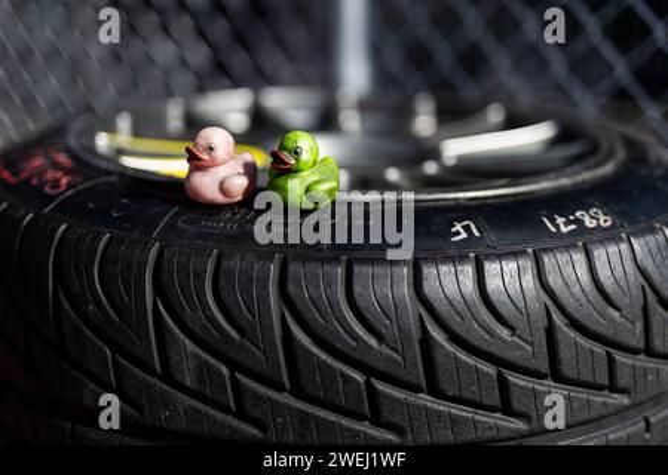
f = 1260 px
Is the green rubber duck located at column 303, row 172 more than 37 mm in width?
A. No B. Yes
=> B. Yes
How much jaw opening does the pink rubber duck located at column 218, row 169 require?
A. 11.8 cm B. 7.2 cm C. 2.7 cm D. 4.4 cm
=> D. 4.4 cm
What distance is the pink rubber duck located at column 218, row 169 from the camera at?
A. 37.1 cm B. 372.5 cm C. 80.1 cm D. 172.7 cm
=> C. 80.1 cm
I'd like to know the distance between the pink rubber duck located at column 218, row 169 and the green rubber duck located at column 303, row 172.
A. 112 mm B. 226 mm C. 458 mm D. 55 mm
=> D. 55 mm
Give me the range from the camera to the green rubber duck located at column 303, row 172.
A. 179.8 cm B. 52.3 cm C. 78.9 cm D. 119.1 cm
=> C. 78.9 cm
